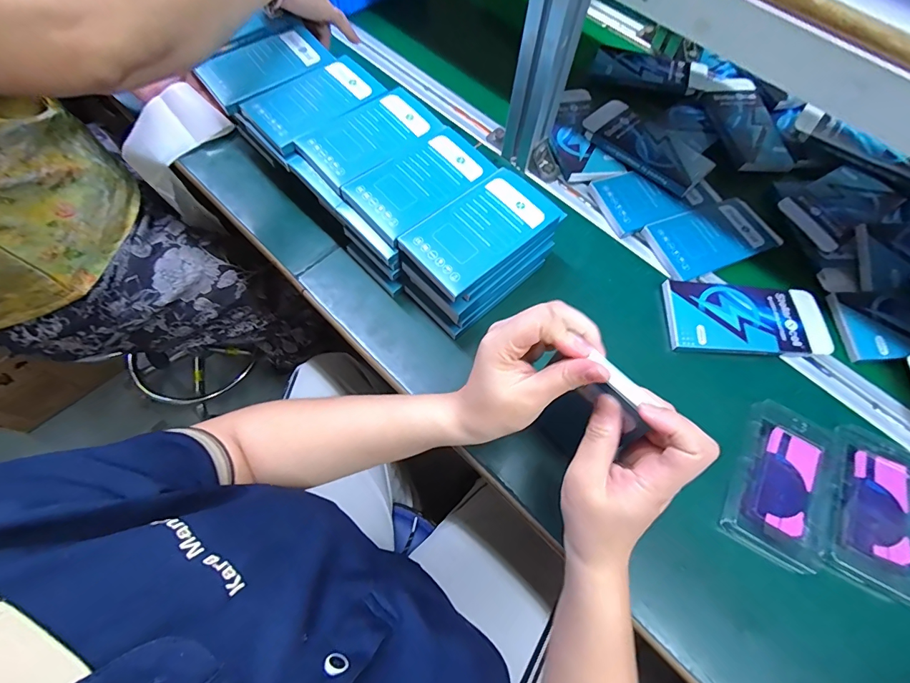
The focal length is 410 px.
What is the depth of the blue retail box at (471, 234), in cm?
37.7
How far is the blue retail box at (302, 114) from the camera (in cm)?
43.4
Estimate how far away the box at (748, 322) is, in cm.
42.9
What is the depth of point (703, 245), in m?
0.465
